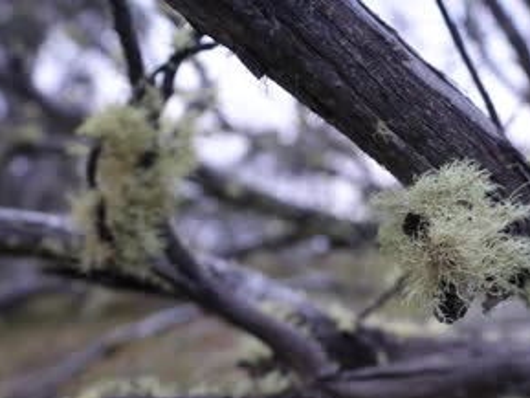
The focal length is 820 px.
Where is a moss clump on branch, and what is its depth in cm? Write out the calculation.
Location: (131, 187)
Endpoints: (114, 266), (149, 96)
Size in the image = √((149 - 114)² + (266 - 96)²) = 174 px
Physical size ≈ 10.0 cm
Distance from the camera = focal length × physical size / size in the image = 820 × 10.0 / 174 = 47.1 cm
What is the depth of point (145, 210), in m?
0.470
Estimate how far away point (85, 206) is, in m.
0.481
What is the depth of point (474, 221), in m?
0.361
